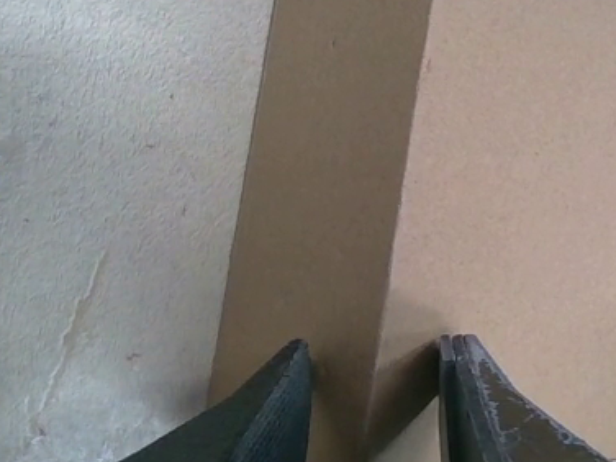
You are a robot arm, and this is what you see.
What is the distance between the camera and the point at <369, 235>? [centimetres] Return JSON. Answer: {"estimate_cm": 14.0}
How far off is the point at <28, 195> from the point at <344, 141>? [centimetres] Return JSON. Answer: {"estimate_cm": 6.7}
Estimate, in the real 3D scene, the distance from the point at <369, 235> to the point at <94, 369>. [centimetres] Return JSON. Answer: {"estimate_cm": 7.2}
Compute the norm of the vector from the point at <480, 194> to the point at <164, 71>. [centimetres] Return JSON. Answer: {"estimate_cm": 8.0}
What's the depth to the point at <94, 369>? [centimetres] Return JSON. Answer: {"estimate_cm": 16.8}
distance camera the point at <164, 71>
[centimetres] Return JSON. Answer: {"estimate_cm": 17.2}
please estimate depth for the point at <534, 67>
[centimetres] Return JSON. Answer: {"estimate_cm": 15.6}
